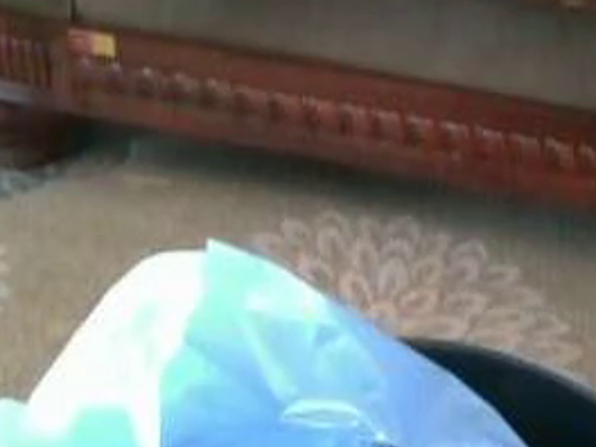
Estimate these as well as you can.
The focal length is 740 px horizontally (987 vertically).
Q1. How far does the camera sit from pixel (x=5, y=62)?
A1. It's roughly 93.0 cm from the lens.

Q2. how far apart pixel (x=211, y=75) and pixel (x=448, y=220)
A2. I get 32.6 cm.

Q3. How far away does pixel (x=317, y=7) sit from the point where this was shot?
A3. The depth is 82.7 cm.

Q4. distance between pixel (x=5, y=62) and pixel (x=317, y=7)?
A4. ~37.8 cm

